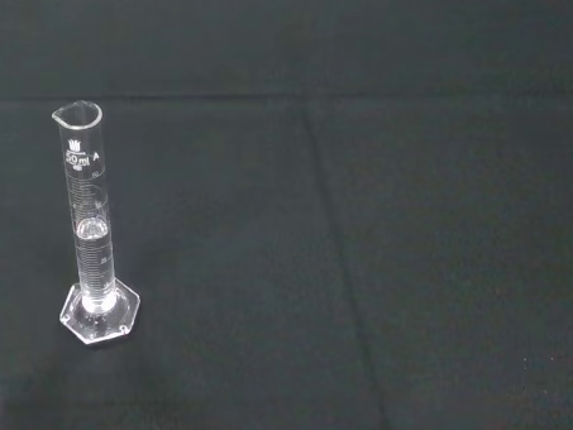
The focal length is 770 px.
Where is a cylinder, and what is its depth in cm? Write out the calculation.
Location: (79, 118)
Edge pixels: (69, 209), (107, 206)
Span in pixels = √((107 - 69)² + (209 - 206)²) = 38 px
Actual span ≈ 2.5 cm
Distance from the camera = focal length × actual span / span in pixels = 770 × 2.5 / 38 = 50.7 cm
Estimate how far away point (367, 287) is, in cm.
61.8
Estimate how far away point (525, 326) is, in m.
0.592
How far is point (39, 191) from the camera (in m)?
0.697
